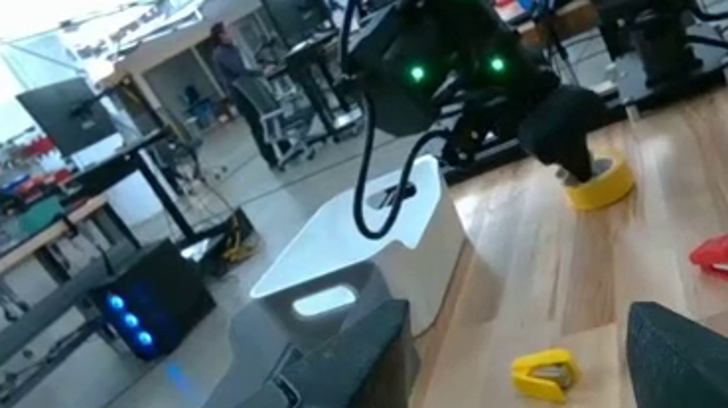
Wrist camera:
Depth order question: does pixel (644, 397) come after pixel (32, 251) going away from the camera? no
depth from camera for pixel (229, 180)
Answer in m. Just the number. 5.22
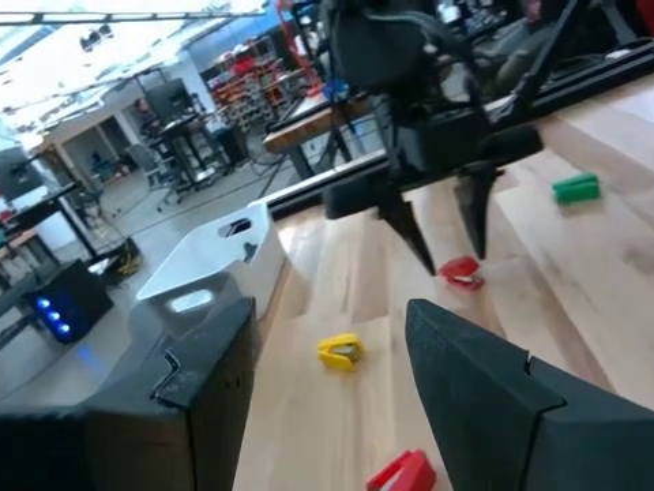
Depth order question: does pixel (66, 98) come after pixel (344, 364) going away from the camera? yes
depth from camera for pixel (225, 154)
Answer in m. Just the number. 5.14
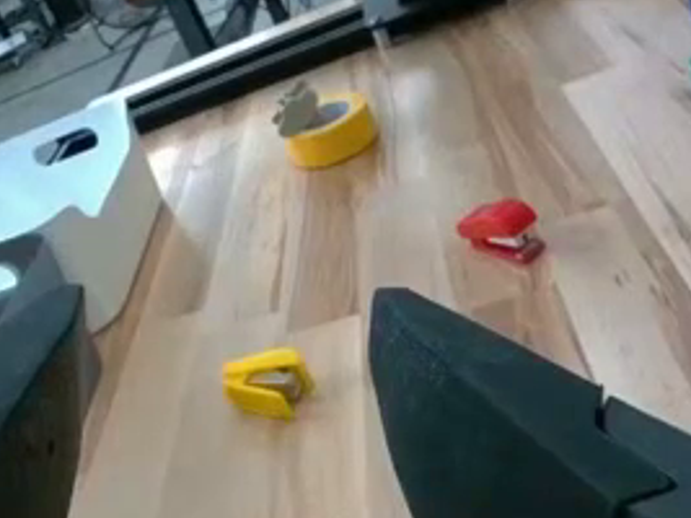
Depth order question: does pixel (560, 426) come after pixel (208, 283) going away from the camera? no
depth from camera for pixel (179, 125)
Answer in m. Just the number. 0.77
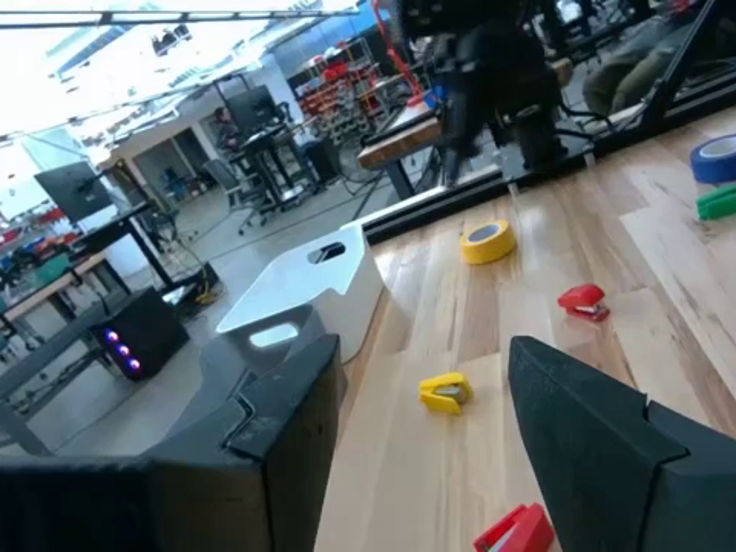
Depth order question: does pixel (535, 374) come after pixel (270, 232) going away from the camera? no
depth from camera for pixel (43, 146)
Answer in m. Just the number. 4.09
